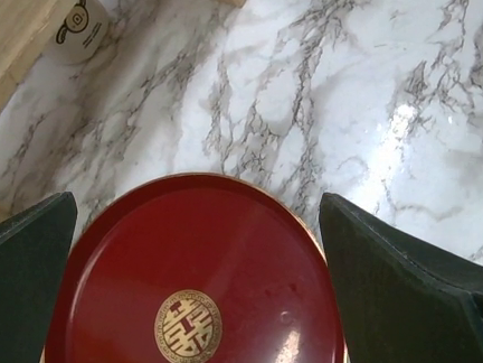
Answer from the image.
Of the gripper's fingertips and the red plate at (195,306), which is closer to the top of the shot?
the gripper's fingertips
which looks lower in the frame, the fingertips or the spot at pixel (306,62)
the fingertips
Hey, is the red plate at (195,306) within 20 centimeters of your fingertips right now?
no
